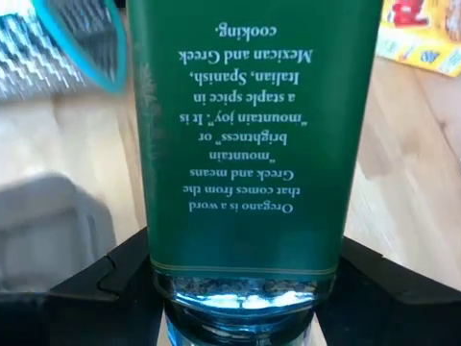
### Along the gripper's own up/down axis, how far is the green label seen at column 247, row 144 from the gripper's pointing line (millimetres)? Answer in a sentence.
Shift 41 mm up to line up.

